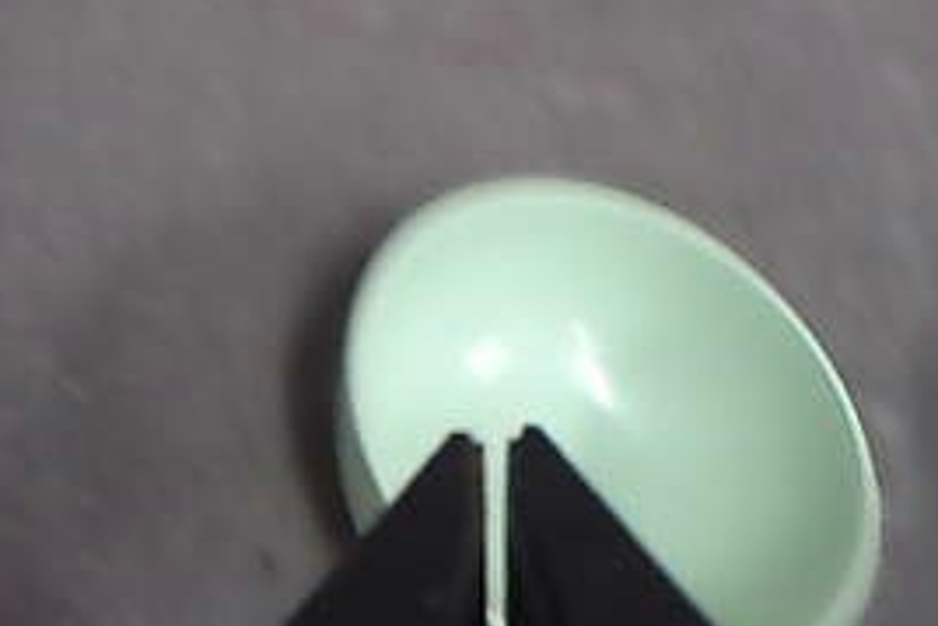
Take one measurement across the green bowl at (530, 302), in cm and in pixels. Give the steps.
Physical span: about 13.9 cm
Edge pixels: (354, 307), (878, 506)
Apparent span = sqrt((878 - 354)^2 + (506 - 307)^2) = 561 px
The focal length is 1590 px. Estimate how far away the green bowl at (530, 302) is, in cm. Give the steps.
Distance = focal length * physical span / apparent span = 1590 * 13.9 / 561 = 39.4 cm
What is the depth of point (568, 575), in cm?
9.6
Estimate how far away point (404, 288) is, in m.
0.38
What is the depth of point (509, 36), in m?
0.53
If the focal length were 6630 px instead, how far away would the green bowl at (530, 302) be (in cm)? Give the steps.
Distance = focal length * physical span / apparent span = 6630 * 13.9 / 561 = 164.3 cm
